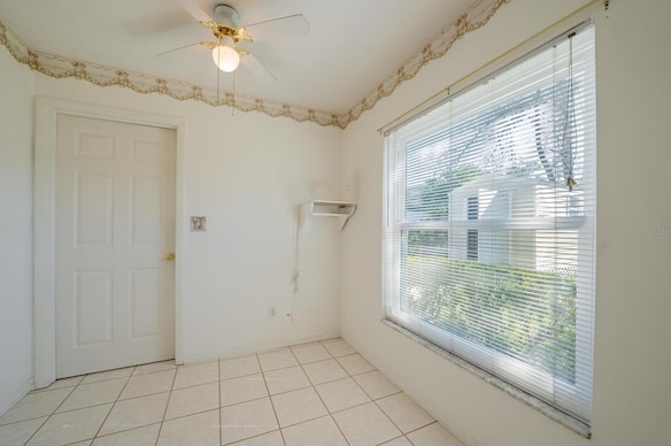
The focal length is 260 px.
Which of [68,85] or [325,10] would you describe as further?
[68,85]

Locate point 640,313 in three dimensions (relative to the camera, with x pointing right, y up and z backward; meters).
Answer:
(1.03, -0.31, -0.88)

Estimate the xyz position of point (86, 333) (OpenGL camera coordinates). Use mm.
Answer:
(-2003, -895, -2004)

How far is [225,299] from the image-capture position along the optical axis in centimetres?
235

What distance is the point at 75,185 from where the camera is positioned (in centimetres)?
199

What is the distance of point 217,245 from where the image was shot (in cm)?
234

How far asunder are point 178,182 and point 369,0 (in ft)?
6.26

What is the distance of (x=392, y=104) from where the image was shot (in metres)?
2.13

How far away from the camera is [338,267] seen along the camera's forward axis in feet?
9.28

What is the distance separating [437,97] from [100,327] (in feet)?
10.1

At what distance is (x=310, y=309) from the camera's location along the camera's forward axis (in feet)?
8.84

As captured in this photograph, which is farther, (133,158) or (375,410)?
(133,158)

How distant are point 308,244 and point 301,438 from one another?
1.62 m

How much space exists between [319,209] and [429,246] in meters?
1.21

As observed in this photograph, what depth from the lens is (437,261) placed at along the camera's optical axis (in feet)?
5.64

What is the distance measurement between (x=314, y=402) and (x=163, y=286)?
161cm

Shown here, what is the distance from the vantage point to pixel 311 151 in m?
2.74

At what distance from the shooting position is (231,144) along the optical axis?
2.41m

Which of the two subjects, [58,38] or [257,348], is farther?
[257,348]

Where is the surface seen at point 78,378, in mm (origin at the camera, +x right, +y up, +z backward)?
(-2002, -1215, -1927)

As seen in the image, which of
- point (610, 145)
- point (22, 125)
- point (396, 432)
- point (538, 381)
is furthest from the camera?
point (22, 125)

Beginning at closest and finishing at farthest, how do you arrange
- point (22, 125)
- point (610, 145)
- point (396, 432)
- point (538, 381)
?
point (610, 145) → point (538, 381) → point (396, 432) → point (22, 125)

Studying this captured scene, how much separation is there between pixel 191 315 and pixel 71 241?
1.07 metres
